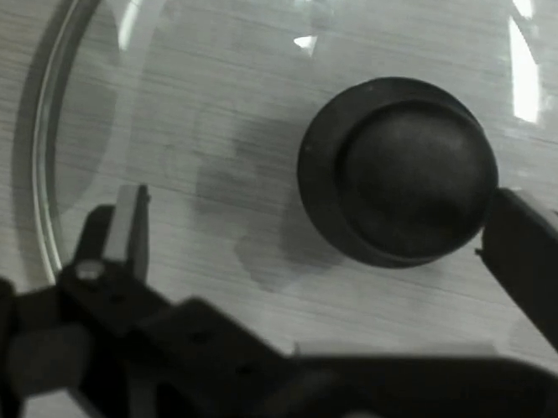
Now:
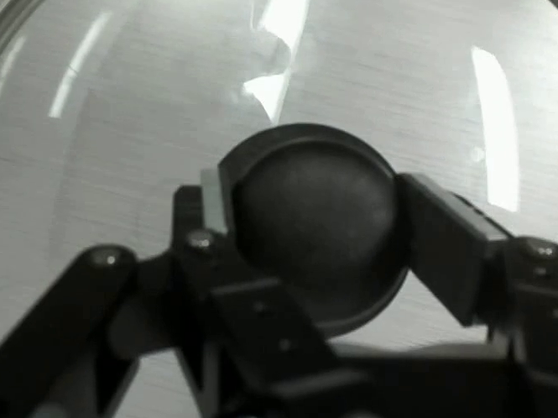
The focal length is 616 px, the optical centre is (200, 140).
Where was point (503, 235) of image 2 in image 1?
on the gripper
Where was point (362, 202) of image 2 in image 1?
moved
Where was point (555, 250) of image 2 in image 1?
on the gripper
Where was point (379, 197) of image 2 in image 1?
moved
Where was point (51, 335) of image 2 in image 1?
on the gripper
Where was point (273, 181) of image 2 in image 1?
moved
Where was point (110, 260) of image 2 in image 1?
on the gripper
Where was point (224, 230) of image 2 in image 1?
on the gripper
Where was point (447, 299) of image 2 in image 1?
on the gripper
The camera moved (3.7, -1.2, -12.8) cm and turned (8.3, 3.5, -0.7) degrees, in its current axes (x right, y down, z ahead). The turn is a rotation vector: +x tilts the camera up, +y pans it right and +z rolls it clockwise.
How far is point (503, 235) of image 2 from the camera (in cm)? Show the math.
Same point in image 1: it moves with the camera, so can't triangulate
Depth ≈ 12.9 cm
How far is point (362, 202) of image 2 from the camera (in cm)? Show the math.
Same point in image 1: it moved, so can't triangulate
Depth ≈ 15.5 cm
